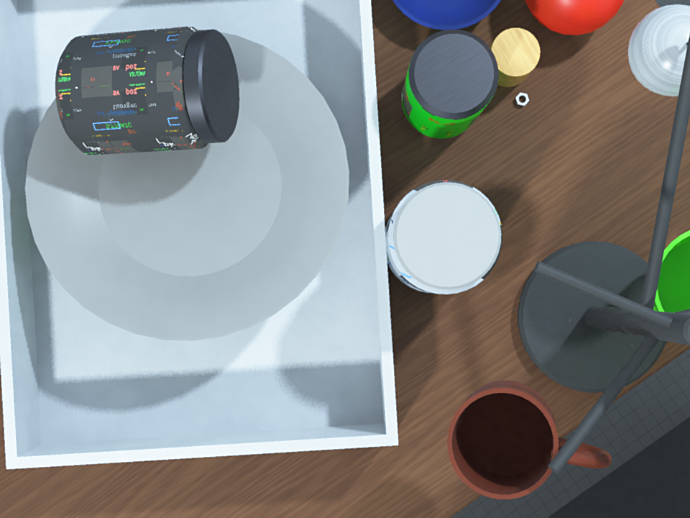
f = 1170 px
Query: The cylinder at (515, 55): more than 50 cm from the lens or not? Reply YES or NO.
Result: YES
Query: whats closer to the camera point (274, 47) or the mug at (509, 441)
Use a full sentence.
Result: Of the two, point (274, 47) and the mug at (509, 441), the one nearest the camera is the mug at (509, 441).
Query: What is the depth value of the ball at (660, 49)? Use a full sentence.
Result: Looking through the camera, the ball at (660, 49) is about 74.7 cm away.
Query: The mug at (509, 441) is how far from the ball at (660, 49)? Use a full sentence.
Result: The ball at (660, 49) and the mug at (509, 441) sit about 29.0 cm from each other.
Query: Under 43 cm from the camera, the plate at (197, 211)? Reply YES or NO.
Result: NO
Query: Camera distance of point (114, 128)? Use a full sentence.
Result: By my estimate, point (114, 128) is 83.7 cm from the camera.
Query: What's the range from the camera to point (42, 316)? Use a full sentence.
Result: In this image, the depth of point (42, 316) is roughly 96.6 cm.
